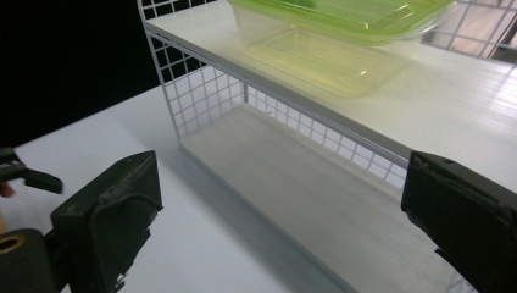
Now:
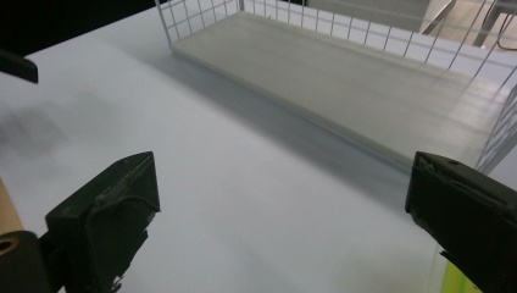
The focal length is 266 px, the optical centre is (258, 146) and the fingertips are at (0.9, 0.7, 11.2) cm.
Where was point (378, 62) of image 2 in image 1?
[362, 186]
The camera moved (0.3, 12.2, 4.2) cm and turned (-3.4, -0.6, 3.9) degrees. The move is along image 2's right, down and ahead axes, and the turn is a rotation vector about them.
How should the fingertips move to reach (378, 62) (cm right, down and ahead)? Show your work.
Same point in image 1: (362, 186)
Lens distortion: small
Corrected for the turn = (362, 186) rotated by (3.4, 0.6, -3.9) degrees = (366, 163)
Disparity in y = 163 - 62 = 101 px
Pixels from centre = 163 - 146 = 17 px
Depth = (focal length · move down - pixels from centre · move ahead) / disparity = (266 · 12.2 - 17 · 4.2) / 101 = (3245.2 - 71.4) / 101 = 3173.8 / 101 = 31.4 cm
Right of the camera ≈ 14.4 cm
Down from the camera ≈ -9.9 cm
From the fingertips = (right, down, depth) - fingertips = (14.4, -9.9, 31.4) - (0.9, 0.7, 11.2) = (13.5, -10.6, 20.2) cm
Between the fingers? no
